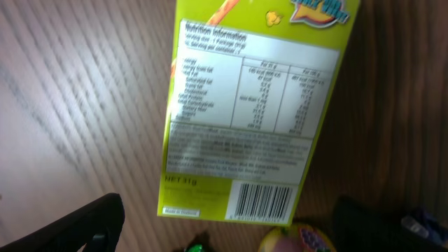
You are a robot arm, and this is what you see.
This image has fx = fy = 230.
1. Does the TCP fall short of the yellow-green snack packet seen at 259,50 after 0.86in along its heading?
yes
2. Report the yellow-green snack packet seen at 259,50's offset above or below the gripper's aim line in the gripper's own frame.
up 2.3in
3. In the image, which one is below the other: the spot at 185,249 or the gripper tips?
the spot at 185,249
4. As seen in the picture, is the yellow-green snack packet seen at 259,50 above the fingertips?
yes
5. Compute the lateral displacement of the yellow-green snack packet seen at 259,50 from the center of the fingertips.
right 0.6in
